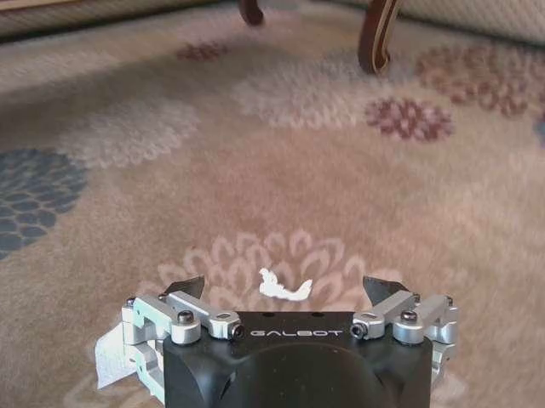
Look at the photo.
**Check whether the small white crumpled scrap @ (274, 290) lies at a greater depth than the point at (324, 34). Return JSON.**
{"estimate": false}

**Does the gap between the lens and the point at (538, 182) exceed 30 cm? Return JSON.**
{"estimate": true}

